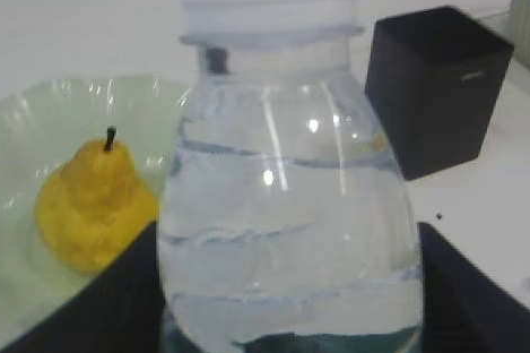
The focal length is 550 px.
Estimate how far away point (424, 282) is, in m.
0.10
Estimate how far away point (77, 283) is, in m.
0.33
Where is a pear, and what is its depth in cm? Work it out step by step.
Position in the image: (94, 204)
Edge pixels: (49, 246), (135, 170)
Size in pixels = √((135 − 49)² + (246 − 170)²) = 115 px
Real size ≈ 6.5 cm
Depth = focal length × real size ÷ size in pixels = 550 × 6.5 ÷ 115 = 31.1 cm
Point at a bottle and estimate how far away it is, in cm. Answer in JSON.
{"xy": [290, 264], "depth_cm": 8.6}
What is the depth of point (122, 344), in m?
0.08
